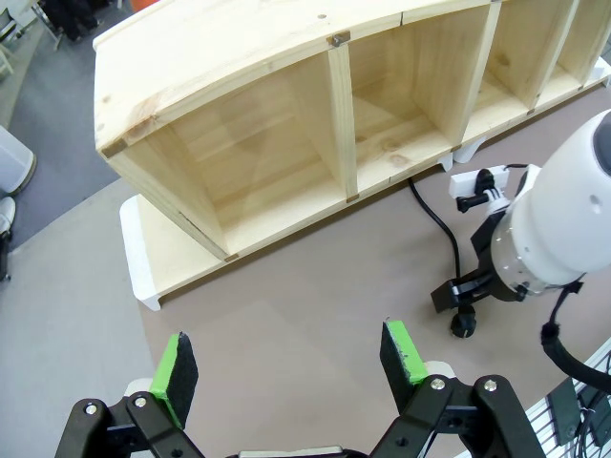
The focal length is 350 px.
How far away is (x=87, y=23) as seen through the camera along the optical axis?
206.6 centimetres

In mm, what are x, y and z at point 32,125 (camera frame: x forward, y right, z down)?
(1637, -1734, -692)

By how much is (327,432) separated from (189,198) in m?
0.363

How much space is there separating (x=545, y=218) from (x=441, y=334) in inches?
11.87

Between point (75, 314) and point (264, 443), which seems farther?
point (75, 314)

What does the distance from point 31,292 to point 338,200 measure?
27.87 inches

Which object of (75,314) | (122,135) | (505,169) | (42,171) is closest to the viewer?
(122,135)

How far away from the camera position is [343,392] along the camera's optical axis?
0.448 meters

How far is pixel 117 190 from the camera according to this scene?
662 mm

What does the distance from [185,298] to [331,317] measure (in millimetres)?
240

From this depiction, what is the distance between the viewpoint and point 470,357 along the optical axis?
0.434 m

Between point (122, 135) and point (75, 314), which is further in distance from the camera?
point (75, 314)

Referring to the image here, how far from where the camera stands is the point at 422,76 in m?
0.463

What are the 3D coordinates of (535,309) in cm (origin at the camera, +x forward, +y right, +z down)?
(43.9, 35.1, 11.5)

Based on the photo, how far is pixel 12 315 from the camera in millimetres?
599

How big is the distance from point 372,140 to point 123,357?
0.551m

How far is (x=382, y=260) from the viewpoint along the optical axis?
0.510m

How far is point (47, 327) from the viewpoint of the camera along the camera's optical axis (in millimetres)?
569

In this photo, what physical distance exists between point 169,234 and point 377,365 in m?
0.380

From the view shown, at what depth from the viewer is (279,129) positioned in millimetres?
547

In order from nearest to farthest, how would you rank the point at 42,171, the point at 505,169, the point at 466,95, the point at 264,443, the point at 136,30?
the point at 136,30 → the point at 505,169 → the point at 466,95 → the point at 264,443 → the point at 42,171

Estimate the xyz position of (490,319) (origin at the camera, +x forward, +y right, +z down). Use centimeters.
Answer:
(44.8, 27.1, 12.5)

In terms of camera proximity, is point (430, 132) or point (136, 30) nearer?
point (136, 30)
